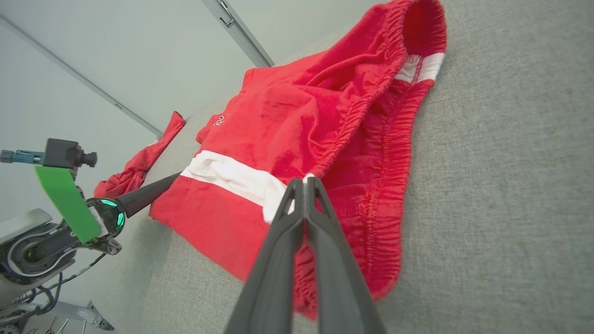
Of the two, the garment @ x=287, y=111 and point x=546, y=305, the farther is the garment @ x=287, y=111.
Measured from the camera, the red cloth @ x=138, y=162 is 47.7 cm away.
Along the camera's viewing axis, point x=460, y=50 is 15.7 cm out.
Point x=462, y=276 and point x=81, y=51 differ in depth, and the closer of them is point x=462, y=276.
